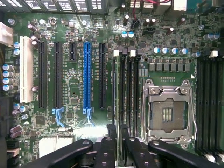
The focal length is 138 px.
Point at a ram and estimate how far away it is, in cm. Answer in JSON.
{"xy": [118, 87], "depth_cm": 19.4}
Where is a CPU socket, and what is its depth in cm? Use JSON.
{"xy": [168, 112], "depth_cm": 19.9}
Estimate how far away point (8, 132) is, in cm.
18.0
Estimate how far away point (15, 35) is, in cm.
18.9
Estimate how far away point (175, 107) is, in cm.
19.9
